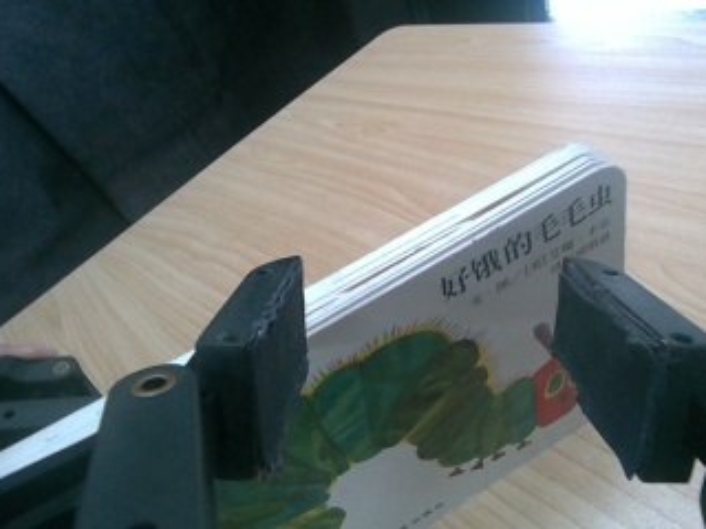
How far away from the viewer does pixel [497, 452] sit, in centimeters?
Approximately 17.5 centimeters.
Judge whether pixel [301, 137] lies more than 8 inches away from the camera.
yes
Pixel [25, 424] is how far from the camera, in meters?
It's roughly 0.151 meters from the lens.
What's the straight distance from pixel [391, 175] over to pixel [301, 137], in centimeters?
My estimate is 14.4 centimeters.
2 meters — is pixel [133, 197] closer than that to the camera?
yes
